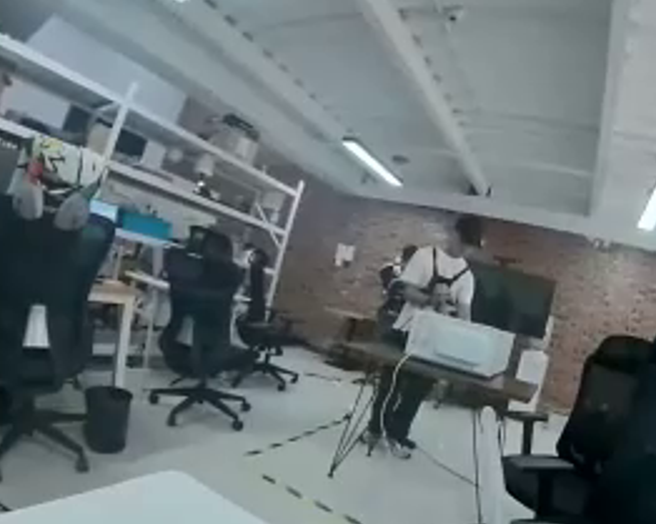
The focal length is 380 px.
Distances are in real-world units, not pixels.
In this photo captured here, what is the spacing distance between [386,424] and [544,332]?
2452 millimetres

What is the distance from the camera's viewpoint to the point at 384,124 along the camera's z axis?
14.227 feet

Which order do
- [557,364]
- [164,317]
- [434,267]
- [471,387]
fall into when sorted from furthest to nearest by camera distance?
[557,364], [164,317], [434,267], [471,387]

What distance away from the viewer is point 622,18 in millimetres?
1434

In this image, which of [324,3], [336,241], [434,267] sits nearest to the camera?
[434,267]

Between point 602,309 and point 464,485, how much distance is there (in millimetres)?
3110

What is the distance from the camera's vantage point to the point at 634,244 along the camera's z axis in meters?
3.621

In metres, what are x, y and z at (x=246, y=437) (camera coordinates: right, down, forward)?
(-0.555, 1.037, 2.332)

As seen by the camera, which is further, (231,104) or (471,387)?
(231,104)

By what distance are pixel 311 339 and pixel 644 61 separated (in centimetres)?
519.1

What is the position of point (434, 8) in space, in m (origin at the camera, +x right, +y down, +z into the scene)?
(0.556, -1.715, 2.352)

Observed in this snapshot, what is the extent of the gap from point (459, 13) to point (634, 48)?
1143 millimetres

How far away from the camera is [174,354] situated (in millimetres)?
2366

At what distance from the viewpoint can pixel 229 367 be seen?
8.084ft

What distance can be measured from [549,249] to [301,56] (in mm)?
3503

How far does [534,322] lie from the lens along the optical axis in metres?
3.808

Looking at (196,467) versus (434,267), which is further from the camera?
(434,267)

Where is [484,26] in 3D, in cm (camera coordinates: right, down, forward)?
(88.8, -162.8, 228.3)

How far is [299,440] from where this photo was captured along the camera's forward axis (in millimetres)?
2414

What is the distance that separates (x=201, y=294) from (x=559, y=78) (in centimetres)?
277.7

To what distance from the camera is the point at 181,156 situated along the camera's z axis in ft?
12.339

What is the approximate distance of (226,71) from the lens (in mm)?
3958

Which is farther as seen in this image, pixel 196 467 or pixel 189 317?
pixel 189 317
